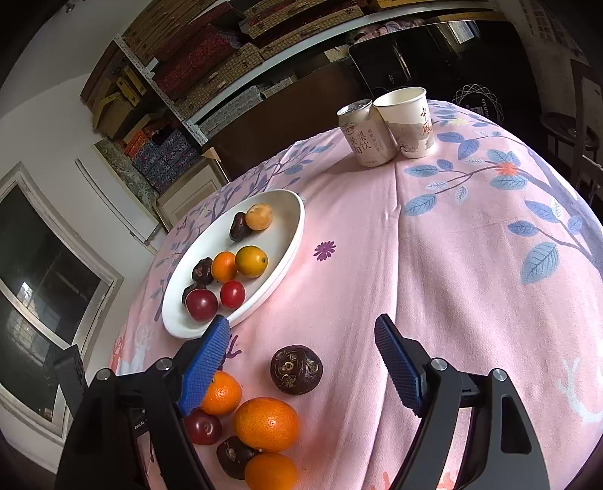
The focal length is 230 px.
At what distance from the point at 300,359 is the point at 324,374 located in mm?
24

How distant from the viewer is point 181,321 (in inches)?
11.00

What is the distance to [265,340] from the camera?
8.36 inches

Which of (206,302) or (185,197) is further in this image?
(185,197)

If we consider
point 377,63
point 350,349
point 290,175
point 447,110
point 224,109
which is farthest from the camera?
point 224,109

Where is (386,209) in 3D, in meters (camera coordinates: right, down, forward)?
(0.089, -0.051, 0.236)

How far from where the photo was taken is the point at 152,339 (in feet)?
1.101

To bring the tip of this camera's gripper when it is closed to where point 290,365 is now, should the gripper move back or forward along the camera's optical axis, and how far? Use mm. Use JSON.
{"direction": "forward", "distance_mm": 28}

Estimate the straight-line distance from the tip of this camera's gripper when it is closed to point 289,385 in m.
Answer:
0.060

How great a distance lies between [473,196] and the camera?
0.562 feet

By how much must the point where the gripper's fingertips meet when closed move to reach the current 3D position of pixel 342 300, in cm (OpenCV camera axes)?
(3.3, 0.1, 6.7)

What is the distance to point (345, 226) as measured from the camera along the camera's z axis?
256 mm

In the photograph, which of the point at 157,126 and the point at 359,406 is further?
the point at 157,126

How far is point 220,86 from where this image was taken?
2.838 ft

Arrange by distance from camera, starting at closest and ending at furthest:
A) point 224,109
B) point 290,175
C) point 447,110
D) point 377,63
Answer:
point 447,110 → point 290,175 → point 377,63 → point 224,109

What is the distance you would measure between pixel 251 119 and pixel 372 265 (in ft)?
3.642

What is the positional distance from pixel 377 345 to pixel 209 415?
0.163m

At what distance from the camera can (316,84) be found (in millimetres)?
847

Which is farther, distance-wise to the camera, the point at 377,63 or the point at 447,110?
the point at 377,63

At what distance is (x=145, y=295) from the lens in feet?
1.517

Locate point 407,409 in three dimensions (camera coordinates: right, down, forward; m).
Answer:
(0.064, 0.094, 0.111)

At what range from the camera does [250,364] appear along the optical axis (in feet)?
0.662

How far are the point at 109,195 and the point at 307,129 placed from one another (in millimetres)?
1303

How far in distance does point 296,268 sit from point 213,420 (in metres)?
0.178

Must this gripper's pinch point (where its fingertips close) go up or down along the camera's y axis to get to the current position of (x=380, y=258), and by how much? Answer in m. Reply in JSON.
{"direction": "up", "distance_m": 0.036}

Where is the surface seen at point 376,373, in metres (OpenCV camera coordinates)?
(0.050, 0.079, 0.138)

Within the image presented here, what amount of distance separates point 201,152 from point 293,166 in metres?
1.076
